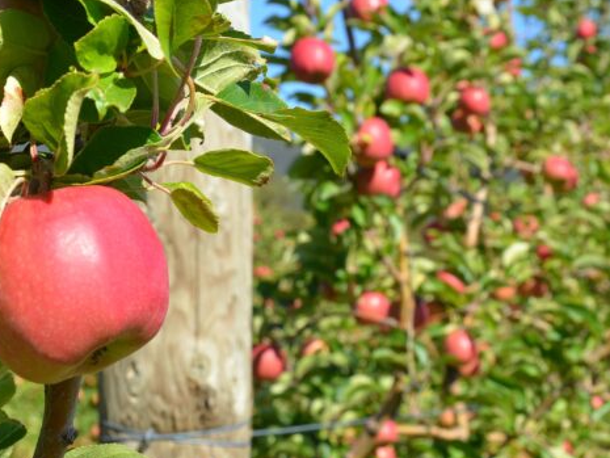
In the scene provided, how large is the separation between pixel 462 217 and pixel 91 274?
2321mm

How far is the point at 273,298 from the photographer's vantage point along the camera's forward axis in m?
2.73

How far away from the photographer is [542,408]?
2.32m

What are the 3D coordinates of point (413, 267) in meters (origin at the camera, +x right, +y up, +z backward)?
(0.27, -0.10, -2.42)

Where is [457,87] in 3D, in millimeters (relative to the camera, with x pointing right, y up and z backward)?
(423, 396, -2707)

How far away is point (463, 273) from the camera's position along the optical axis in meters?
2.36

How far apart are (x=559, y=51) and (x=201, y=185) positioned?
9.05ft

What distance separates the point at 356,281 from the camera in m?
2.43

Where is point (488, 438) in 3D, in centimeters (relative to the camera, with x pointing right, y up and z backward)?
(47, -54, -249)

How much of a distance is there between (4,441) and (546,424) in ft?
6.92

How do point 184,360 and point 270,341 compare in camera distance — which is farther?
point 270,341

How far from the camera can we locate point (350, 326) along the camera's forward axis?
2516mm

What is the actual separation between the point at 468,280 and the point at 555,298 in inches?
17.9

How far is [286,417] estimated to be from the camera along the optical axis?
242 cm

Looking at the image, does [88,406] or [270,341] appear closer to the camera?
[270,341]

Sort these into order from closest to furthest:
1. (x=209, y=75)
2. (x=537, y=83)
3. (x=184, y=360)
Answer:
1. (x=209, y=75)
2. (x=184, y=360)
3. (x=537, y=83)

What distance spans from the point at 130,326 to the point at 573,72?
3120 mm

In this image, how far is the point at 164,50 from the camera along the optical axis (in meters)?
0.54

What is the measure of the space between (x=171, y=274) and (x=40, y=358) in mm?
805

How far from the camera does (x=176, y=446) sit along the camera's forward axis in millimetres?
1311

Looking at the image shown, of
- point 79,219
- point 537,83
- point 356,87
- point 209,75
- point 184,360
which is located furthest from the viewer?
point 537,83

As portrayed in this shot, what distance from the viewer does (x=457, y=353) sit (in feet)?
7.27

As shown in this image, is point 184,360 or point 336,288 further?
point 336,288
